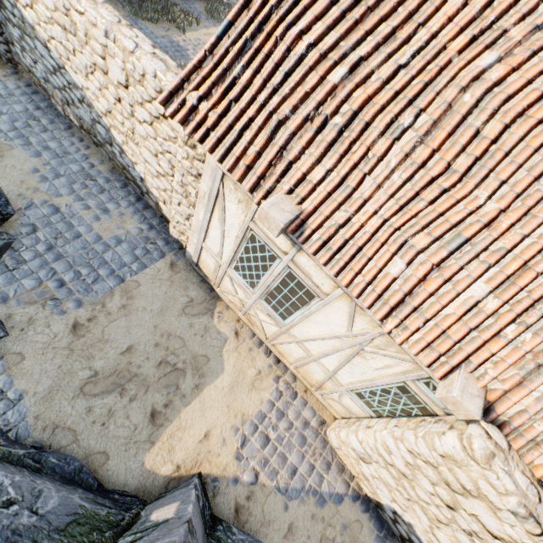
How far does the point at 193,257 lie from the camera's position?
5605 mm

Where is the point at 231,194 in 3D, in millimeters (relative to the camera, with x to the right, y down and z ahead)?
(-568, -1082, 3826)

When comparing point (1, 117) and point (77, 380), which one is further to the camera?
point (1, 117)

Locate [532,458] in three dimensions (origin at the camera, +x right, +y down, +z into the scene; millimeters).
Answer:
(2900, 2079, 3018)

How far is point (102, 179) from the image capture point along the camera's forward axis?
6.12 m

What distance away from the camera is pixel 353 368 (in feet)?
14.1

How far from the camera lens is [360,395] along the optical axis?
4.60 m

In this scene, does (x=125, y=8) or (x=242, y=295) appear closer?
(x=242, y=295)

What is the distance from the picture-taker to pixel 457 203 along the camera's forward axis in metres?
3.04

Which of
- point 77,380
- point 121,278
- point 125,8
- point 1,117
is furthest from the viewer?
point 125,8

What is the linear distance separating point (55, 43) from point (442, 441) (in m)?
8.93

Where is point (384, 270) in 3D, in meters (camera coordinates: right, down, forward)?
(1.35, -0.02, 3.23)

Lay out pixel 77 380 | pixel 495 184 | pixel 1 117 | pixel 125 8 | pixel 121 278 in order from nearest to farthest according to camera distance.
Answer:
pixel 495 184, pixel 77 380, pixel 121 278, pixel 1 117, pixel 125 8

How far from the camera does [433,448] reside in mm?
3352

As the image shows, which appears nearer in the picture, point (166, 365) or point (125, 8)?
point (166, 365)

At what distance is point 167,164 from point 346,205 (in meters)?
3.40

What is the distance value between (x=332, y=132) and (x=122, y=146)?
15.0ft

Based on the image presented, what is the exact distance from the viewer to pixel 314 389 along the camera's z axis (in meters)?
5.50

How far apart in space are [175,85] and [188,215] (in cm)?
215

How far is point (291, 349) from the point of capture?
5219 mm

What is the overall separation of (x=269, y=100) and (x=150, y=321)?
418cm

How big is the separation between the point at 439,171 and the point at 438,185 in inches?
5.7

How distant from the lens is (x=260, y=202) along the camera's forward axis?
3.45 meters
